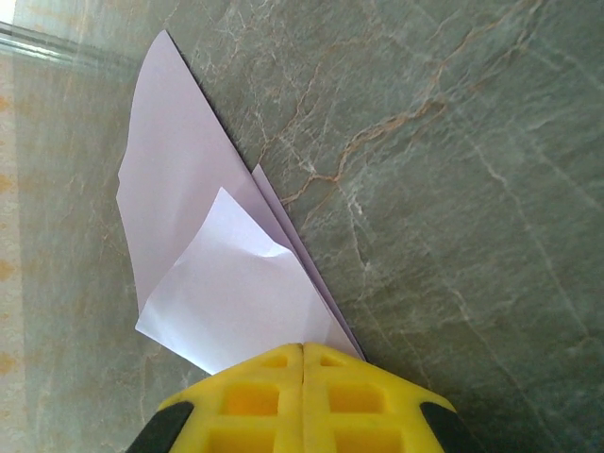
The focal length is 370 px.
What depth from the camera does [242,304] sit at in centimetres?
11.5

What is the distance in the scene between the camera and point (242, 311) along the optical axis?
0.376 ft

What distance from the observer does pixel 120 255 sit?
216 millimetres

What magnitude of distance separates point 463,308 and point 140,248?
0.547 feet

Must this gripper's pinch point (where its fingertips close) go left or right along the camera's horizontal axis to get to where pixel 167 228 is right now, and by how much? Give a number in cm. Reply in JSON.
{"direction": "left", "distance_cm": 6.2}

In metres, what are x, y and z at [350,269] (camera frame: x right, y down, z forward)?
(0.011, 0.011, 0.090)

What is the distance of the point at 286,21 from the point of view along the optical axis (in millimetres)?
106

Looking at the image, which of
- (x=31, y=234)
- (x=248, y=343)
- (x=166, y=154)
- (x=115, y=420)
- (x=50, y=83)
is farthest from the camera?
(x=31, y=234)

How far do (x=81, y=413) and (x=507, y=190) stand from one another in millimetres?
348

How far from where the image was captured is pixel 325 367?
0.077 meters

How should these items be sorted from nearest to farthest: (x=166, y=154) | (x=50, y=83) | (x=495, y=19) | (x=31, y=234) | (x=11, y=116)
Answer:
(x=495, y=19)
(x=166, y=154)
(x=50, y=83)
(x=31, y=234)
(x=11, y=116)

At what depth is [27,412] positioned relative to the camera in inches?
20.26

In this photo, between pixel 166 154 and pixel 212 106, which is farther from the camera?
pixel 166 154

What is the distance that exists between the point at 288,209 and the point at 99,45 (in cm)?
22.5

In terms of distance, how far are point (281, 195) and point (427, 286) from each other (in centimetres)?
5.1

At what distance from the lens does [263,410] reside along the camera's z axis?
73 mm

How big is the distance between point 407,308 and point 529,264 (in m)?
0.026

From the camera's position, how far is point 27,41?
1.607 feet

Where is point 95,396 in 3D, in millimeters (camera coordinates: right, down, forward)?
(-149, 123, 259)

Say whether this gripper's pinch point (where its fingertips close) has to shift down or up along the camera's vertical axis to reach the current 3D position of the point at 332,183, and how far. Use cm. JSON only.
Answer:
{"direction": "up", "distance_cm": 4.5}

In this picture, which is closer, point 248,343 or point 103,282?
point 248,343

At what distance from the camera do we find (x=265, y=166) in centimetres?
11.4

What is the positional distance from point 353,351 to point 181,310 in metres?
0.081

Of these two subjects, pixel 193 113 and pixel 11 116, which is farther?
pixel 11 116

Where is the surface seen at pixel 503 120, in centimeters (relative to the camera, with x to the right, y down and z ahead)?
(3.5, -1.8, 6.5)

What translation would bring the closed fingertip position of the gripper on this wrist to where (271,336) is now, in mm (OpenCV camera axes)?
(-10, -3, 12)

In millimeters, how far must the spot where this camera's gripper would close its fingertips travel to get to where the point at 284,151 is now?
58
